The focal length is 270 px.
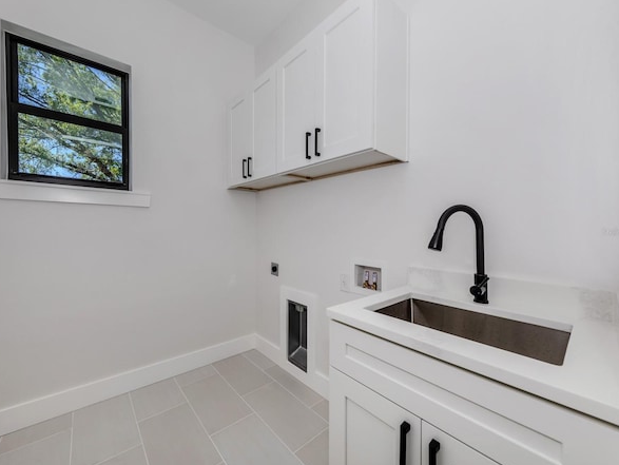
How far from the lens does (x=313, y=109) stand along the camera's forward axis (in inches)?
58.1

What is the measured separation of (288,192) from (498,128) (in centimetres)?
141

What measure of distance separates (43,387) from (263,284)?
1.53 m

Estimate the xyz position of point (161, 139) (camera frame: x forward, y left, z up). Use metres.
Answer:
(2.02, 1.10, 0.69)

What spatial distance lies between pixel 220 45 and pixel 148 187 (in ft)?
4.51

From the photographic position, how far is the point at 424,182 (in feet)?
4.48

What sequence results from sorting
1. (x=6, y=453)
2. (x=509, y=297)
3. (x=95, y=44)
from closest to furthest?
(x=509, y=297) → (x=6, y=453) → (x=95, y=44)

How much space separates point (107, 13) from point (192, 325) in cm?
229

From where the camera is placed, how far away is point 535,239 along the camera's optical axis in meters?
1.05

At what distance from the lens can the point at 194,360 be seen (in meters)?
2.19

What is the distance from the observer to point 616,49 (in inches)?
35.3

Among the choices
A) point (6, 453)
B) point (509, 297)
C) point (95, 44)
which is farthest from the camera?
point (95, 44)

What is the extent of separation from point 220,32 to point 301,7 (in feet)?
2.47

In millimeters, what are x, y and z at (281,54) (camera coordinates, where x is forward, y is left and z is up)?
(2235, 235, 1461)

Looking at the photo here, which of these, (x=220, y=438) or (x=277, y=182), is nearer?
(x=220, y=438)

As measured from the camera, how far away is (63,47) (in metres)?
1.67

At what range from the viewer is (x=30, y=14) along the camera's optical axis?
5.07 feet

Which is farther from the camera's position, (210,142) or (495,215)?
(210,142)

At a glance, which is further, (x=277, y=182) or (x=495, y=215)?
(x=277, y=182)

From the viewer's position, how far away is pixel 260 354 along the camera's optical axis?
8.01ft

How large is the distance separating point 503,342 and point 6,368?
250 cm

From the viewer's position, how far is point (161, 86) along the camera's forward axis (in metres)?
2.02

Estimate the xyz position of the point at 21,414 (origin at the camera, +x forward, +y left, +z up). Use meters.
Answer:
(1.53, 1.64, -1.04)
